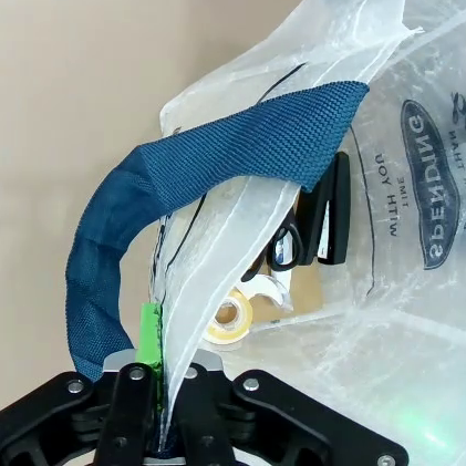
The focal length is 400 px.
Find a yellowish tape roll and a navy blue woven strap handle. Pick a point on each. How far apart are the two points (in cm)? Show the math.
Yellowish tape roll: pixel (230, 327), depth ~ 22.8 cm
Navy blue woven strap handle: pixel (287, 138), depth ~ 10.4 cm
Difference in the image plane ~ 8.4 cm
Depth difference = 22.8 - 10.4 = 12.4 cm
Total distance = sqrt(difference in the image plane**2 + depth difference**2) = sqrt(8.4**2 + 12.4**2) = 15.0 cm
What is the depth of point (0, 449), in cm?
7.3
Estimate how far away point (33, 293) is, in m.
0.37
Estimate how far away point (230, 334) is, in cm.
22.9
